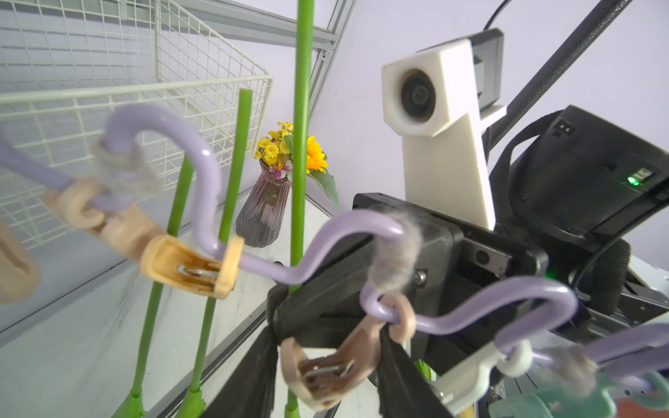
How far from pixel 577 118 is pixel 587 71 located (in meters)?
0.487

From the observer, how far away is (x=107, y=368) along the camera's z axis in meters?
0.322

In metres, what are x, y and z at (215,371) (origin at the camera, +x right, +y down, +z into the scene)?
(-0.180, 0.244, 0.370)

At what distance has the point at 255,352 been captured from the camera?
0.252 feet

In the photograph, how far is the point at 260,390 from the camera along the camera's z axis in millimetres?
70

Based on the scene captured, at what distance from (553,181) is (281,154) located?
1.130 ft

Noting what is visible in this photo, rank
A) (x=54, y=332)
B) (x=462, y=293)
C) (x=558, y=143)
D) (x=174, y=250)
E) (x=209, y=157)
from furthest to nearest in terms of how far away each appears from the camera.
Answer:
(x=54, y=332), (x=558, y=143), (x=462, y=293), (x=174, y=250), (x=209, y=157)

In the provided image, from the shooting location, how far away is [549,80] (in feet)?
0.648

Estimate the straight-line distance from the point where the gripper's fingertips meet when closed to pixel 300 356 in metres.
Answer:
0.014

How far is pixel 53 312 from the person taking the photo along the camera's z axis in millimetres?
336

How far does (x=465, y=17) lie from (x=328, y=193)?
433mm

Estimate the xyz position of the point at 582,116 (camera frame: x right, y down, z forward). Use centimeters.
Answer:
(13.8, -4.6, 12.8)

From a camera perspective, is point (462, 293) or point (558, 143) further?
point (558, 143)

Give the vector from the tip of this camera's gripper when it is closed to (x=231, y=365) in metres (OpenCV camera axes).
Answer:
(-0.159, 0.194, 0.289)

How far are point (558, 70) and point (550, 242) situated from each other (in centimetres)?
14.2

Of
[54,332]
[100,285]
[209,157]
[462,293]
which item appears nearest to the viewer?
[209,157]

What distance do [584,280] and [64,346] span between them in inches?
22.49

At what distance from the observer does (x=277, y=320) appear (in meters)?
0.087

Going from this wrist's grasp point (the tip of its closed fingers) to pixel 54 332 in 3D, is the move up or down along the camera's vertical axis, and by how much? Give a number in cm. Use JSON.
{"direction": "down", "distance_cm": 11.3}

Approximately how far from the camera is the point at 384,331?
8.4 cm

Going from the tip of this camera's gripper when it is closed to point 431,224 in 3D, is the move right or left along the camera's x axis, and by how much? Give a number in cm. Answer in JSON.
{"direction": "right", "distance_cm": 4.7}

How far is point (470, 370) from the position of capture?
90mm

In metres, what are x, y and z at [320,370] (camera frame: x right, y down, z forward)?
(-0.003, 0.056, 0.085)

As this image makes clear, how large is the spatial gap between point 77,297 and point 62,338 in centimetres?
5.8

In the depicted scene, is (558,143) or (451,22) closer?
(558,143)

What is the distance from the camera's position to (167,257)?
0.253ft

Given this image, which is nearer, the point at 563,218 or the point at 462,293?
the point at 462,293
